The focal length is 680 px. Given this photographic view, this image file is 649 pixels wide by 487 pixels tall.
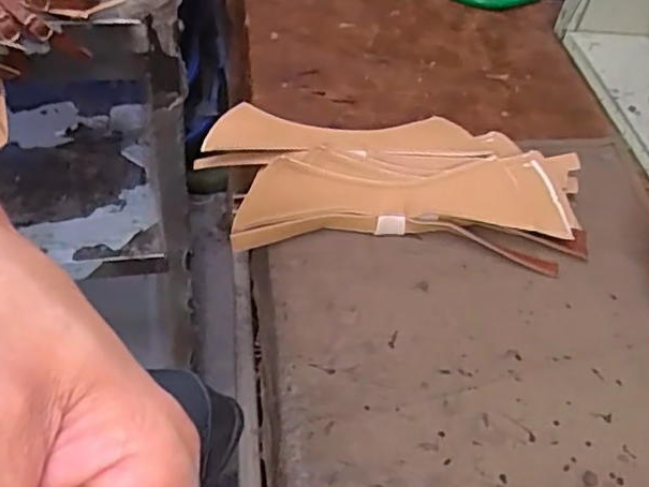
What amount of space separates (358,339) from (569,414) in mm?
122

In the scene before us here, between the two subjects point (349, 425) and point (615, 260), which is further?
point (615, 260)

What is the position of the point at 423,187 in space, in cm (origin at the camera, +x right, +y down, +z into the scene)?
(6.5, -3.7, 45.3)

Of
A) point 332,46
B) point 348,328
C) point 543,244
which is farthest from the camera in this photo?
point 332,46

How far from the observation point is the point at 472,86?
577 millimetres

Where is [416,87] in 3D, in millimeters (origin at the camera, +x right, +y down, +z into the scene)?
(77, -131, 572)

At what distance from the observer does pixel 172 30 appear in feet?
1.754

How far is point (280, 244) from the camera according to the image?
0.434 meters

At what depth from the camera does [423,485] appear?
342mm

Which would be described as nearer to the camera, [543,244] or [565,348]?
[565,348]

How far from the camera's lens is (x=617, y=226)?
18.82 inches

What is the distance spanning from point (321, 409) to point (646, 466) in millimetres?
173

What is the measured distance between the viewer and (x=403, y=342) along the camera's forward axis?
400 mm

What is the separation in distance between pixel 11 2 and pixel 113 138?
1.134 ft

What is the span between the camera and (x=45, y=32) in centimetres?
51.2

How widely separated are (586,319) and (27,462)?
1.193 feet

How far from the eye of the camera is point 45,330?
14.9cm

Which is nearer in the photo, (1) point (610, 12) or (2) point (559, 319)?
(2) point (559, 319)

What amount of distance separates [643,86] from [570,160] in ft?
0.535

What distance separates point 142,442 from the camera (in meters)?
0.149

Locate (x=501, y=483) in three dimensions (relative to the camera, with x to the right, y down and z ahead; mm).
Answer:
(89, 121, 347)

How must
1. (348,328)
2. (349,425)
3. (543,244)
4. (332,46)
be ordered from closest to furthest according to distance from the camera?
(349,425)
(348,328)
(543,244)
(332,46)

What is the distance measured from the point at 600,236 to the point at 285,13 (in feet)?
1.137
